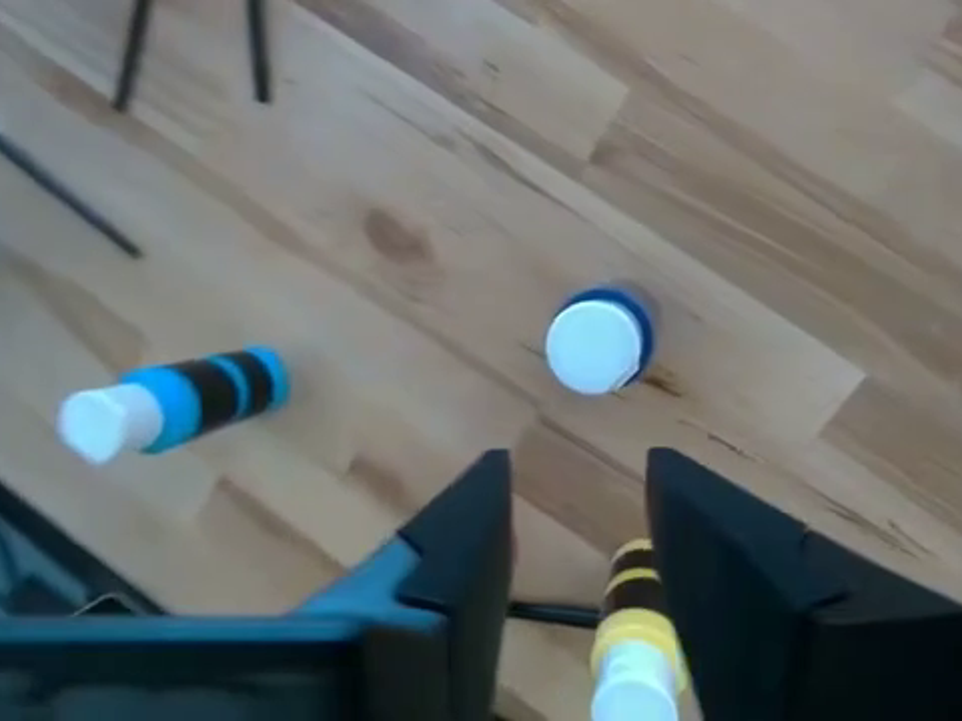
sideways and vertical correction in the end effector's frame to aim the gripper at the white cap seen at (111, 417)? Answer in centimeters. left 16.0 centimeters, down 4.4 centimeters
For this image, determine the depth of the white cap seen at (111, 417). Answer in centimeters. approximately 23.0 centimeters
